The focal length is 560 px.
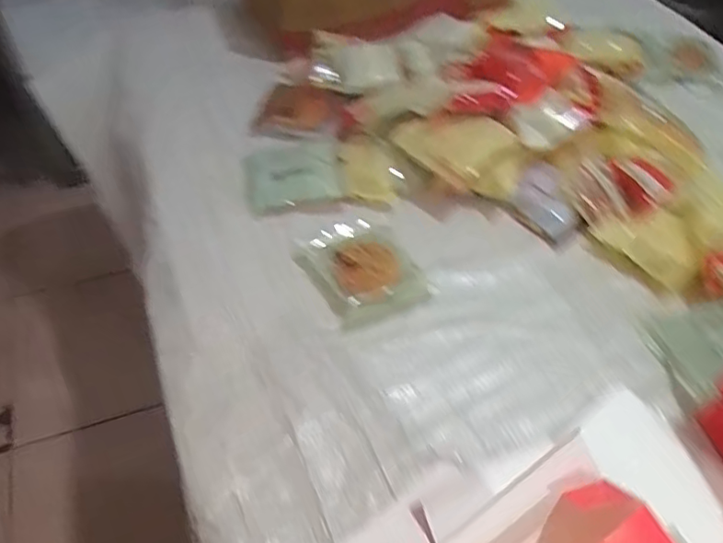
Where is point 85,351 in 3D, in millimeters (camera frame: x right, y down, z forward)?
(-624, 179, 1254)

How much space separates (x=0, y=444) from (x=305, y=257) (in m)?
0.934

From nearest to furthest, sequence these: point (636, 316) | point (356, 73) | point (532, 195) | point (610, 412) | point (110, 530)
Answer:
1. point (610, 412)
2. point (636, 316)
3. point (532, 195)
4. point (356, 73)
5. point (110, 530)

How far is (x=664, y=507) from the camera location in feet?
1.546

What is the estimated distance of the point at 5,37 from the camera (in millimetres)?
1110

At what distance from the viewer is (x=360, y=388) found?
1.755ft

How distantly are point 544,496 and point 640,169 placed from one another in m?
0.494

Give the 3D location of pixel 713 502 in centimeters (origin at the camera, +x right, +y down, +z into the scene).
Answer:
(30.0, 19.7, 47.3)

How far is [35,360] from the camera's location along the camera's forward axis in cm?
122.2

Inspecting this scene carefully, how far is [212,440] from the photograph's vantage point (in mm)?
497

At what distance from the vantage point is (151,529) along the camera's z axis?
3.774 ft

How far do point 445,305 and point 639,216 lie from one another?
0.254m

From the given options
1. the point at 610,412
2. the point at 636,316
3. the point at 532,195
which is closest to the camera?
the point at 610,412

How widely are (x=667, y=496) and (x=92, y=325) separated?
47.27 inches

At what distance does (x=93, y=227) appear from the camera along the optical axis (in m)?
1.622

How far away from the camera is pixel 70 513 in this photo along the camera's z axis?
1.136 m

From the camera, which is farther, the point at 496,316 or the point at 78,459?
the point at 78,459

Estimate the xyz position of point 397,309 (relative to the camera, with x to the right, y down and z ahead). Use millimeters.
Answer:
(38, 40, 587)

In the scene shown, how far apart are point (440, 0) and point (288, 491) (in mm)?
734

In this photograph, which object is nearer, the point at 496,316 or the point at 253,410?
the point at 253,410

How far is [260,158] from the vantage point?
2.309 ft

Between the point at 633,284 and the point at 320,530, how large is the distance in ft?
1.357

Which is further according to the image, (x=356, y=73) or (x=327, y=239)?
(x=356, y=73)
